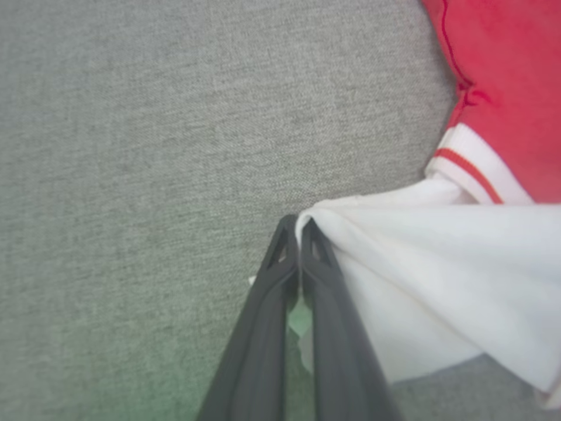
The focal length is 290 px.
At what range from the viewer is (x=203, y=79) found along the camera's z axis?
0.391 feet

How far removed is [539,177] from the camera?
0.09 meters

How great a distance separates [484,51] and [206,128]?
4.48 inches

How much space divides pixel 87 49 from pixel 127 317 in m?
0.12

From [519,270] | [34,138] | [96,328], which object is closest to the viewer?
[519,270]

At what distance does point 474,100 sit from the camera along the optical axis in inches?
3.79

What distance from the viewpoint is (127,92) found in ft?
0.40

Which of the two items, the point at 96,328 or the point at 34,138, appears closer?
the point at 96,328

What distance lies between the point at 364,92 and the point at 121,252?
0.11 metres

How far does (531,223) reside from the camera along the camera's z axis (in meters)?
0.08

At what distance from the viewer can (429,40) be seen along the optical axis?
109 millimetres

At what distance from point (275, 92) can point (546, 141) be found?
0.10 meters

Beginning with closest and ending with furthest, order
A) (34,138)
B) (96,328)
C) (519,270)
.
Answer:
1. (519,270)
2. (96,328)
3. (34,138)

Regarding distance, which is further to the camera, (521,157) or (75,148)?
(75,148)

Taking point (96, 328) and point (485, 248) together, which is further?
point (96, 328)

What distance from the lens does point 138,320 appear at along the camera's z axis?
0.333 ft

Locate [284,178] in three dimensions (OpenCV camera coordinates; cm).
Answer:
(0.2, -1.2, 10.4)

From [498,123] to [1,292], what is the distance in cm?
19.0

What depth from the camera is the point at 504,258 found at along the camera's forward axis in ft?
0.27

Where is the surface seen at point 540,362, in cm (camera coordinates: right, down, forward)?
(8.3, 5.0, 8.1)

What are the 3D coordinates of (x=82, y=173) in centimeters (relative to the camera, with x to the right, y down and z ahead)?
(-7.5, -1.4, 11.7)

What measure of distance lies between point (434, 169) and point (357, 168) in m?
0.03

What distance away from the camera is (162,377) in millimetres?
97
